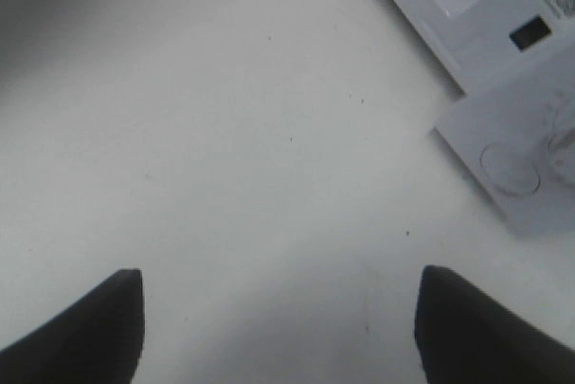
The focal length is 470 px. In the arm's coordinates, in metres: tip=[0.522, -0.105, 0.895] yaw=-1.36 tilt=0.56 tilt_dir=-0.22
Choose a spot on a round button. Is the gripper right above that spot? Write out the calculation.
Round button: pixel (513, 175)
Going straight down, the gripper lands at: (205, 270)
Error right in the image ≈ 0.162 m
Error up in the image ≈ 0.053 m
Image right, in the arm's axes = (cos(yaw), sin(yaw)) = (cos(-1.36), sin(-1.36)) = (0.209, -0.978)
Image up, in the arm's axes = (-sin(yaw), cos(yaw)) = (0.978, 0.209)
Move = error right × image right + error up × image up = 0.162 × (0.209, -0.978) + 0.053 × (0.978, 0.209) = (0.086, -0.147) m
New position = tip + move = (0.522, -0.105) + (0.086, -0.147) = (0.608, -0.252) m
Distance to move = √(0.086² + (-0.147)²) = 0.170 m
Lined up (within 0.02 m)? 0.170 ≥ 0.02, so no
